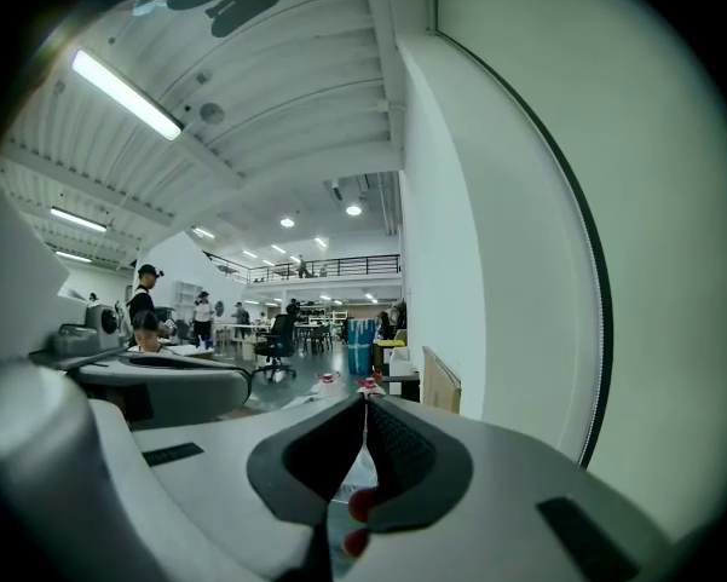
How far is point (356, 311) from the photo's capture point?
496.8 cm

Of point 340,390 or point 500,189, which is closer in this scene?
point 500,189

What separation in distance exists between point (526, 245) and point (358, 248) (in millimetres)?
4824

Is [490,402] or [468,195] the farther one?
[468,195]

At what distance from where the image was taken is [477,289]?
23.7 cm

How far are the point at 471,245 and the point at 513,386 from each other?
0.21 meters

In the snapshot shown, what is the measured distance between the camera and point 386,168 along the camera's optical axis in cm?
171.7

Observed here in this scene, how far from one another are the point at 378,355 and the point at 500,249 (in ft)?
9.14

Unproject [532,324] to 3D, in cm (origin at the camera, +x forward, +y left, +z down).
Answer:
(18.6, -22.6, 4.3)

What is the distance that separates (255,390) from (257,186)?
2.56 metres

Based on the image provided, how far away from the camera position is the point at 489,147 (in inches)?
9.52

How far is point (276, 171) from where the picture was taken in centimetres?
177.7

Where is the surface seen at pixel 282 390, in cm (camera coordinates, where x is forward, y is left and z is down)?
(213.9, 109.6, 132.2)

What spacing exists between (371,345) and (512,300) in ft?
9.31

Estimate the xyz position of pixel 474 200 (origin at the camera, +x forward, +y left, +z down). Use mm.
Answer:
(232, -166, -138)

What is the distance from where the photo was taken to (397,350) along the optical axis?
7.476ft

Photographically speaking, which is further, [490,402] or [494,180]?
[494,180]

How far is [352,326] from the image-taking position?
113.45 inches

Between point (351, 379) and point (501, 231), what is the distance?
2775 millimetres

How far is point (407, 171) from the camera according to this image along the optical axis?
4.823ft

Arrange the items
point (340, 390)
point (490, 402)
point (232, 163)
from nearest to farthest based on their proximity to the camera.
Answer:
point (490, 402)
point (340, 390)
point (232, 163)

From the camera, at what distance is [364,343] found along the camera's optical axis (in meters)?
2.82

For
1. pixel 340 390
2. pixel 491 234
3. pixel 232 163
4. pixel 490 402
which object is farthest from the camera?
pixel 232 163
